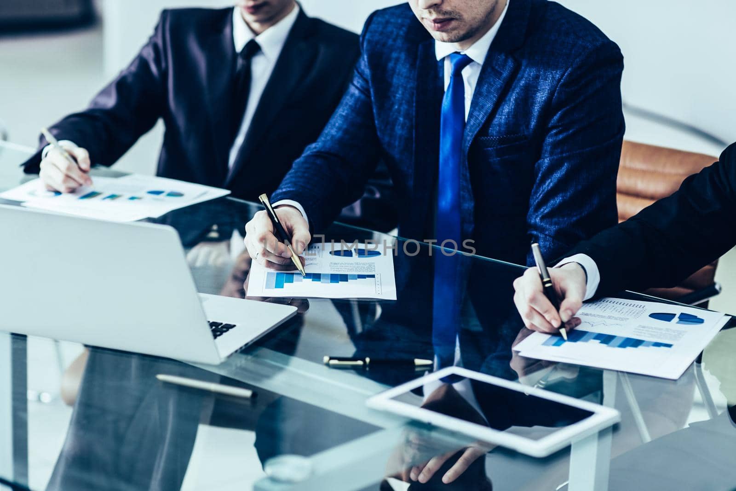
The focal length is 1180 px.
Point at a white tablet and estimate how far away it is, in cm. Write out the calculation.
Position in the image: (496, 411)
Opposite edges: (370, 397), (620, 419)
Apparent size = sqrt((620 - 370)**2 + (419 - 397)**2) = 251 px
True size ~ 27.5 cm
Depth = focal length * true size / apparent size = 1180 * 27.5 / 251 = 129.3 cm
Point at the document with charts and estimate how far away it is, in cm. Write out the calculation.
Position in the image: (630, 338)
Opposite edges: (514, 348), (724, 325)
Apparent size = sqrt((724 - 514)**2 + (348 - 325)**2) = 211 px
True size ~ 26.4 cm
Depth = focal length * true size / apparent size = 1180 * 26.4 / 211 = 147.6 cm
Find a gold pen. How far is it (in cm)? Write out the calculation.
Position in the image: (375, 363)
Opposite edges: (322, 361), (433, 363)
Apparent size = sqrt((433 - 322)**2 + (363 - 361)**2) = 111 px
True size ~ 13.2 cm
Depth = focal length * true size / apparent size = 1180 * 13.2 / 111 = 140.3 cm
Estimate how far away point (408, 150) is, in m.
2.098
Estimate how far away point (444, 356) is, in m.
1.436
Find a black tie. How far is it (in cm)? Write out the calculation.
Position in the image: (241, 84)
Opposite edges: (232, 141), (251, 39)
Apparent size = sqrt((251 - 232)**2 + (141 - 39)**2) = 104 px
True size ~ 22.0 cm
Depth = focal length * true size / apparent size = 1180 * 22.0 / 104 = 249.6 cm
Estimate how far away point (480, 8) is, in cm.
192.8
